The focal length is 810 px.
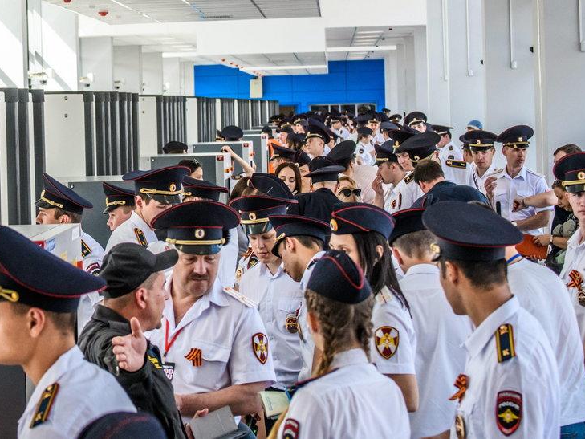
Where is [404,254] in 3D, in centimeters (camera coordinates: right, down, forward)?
(44, 14, 324)

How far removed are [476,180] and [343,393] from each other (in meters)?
6.09

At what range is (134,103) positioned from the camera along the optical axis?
24.1ft

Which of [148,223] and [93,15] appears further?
[93,15]

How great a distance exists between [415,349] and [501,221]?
0.62m

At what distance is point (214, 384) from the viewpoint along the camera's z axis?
3.00 m

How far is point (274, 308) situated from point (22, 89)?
7.34ft

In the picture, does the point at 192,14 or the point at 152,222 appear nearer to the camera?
the point at 152,222

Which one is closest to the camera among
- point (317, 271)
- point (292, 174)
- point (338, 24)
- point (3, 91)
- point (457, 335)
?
point (317, 271)

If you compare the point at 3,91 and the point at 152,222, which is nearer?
the point at 152,222

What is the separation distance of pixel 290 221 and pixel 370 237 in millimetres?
721

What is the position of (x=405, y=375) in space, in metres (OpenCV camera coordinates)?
(0.38, 0.52, 2.72)

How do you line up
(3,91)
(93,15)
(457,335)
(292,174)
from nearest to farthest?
(457,335), (3,91), (292,174), (93,15)

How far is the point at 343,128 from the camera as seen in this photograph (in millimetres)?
18878

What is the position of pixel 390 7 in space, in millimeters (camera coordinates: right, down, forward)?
(2157, -4668, 17883)

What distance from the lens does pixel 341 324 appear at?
212 cm

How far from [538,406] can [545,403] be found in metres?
0.04

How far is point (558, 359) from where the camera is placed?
2.86 metres

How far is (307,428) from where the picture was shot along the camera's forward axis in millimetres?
1969

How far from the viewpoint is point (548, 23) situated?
7407 mm

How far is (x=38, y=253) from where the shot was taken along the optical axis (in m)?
1.92

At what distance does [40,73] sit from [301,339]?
5084mm

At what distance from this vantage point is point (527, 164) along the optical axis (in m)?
11.2
